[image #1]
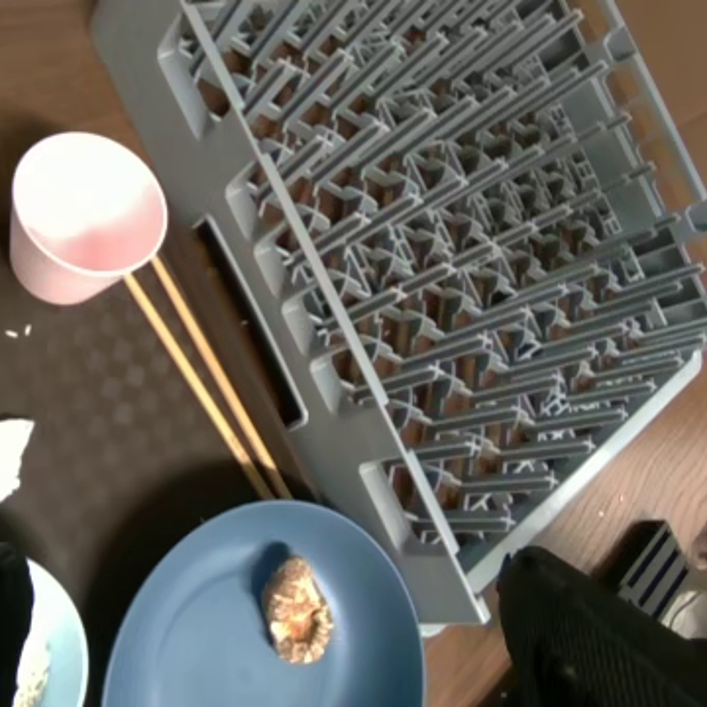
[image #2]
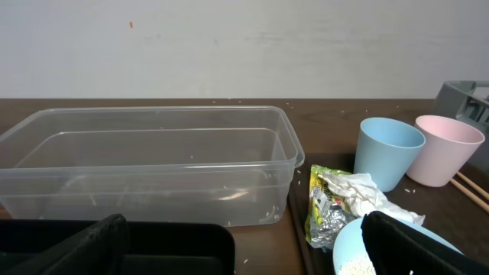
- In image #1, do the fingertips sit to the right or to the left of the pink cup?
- right
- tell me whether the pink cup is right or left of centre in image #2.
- right
